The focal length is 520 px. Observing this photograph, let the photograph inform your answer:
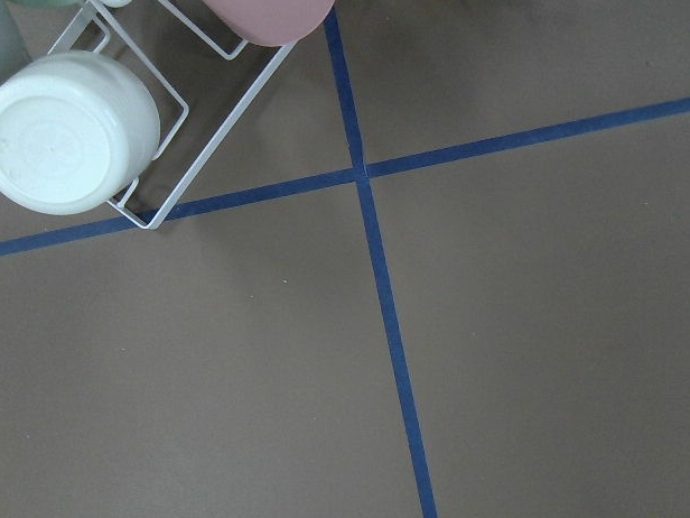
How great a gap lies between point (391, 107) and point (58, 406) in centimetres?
32.2

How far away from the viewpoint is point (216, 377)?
37.3 cm

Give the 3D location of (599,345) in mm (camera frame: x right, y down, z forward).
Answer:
(176, 60, 361)

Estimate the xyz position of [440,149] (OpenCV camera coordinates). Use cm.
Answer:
(6.6, -7.6, 36.1)

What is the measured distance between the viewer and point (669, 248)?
35.6 cm

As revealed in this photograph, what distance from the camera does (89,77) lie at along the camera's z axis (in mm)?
224

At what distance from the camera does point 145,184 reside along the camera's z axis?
37.0 cm

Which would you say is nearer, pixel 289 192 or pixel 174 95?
pixel 174 95

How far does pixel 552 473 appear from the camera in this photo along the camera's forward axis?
36.5 centimetres

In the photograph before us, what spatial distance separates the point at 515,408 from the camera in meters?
0.365

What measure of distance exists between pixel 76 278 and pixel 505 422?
322 millimetres

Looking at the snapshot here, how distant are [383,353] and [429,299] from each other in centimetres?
5.0

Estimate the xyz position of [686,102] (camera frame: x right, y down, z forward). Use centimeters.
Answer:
(23.1, -10.6, 35.3)

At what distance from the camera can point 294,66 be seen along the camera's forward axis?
0.364m

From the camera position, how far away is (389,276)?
0.366 metres

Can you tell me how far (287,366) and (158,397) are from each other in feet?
0.317

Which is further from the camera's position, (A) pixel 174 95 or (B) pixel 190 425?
(B) pixel 190 425

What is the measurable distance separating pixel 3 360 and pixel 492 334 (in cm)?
35.4

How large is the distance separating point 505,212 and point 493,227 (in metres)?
0.013

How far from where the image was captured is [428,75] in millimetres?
360
